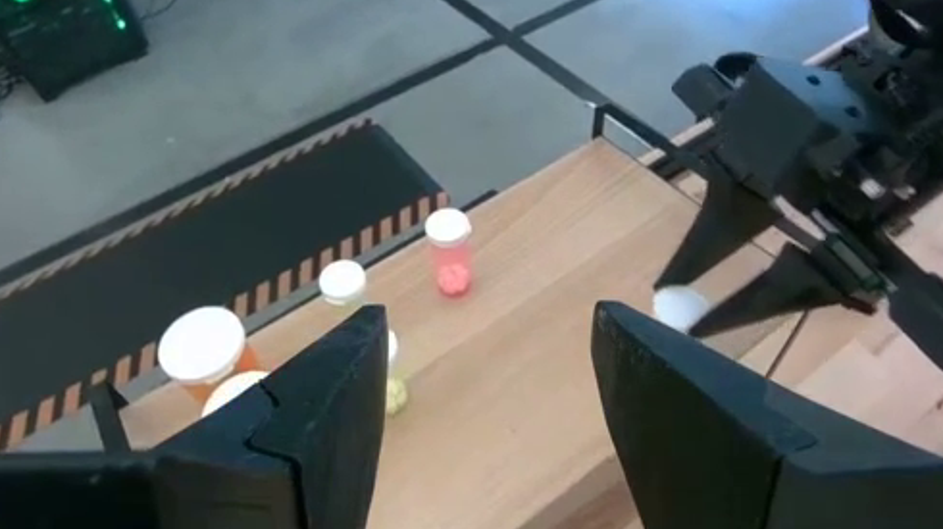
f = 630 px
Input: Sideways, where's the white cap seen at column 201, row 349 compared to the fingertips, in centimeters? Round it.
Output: Left by 13cm
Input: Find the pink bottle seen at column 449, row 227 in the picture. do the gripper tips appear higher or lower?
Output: Lower
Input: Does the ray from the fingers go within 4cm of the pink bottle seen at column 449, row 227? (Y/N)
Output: N
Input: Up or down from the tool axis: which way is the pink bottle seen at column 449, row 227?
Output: Down
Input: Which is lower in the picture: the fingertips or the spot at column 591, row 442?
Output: The spot at column 591, row 442
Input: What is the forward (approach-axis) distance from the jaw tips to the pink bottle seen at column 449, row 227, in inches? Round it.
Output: About 10in
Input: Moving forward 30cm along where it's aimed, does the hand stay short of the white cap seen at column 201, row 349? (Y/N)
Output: N
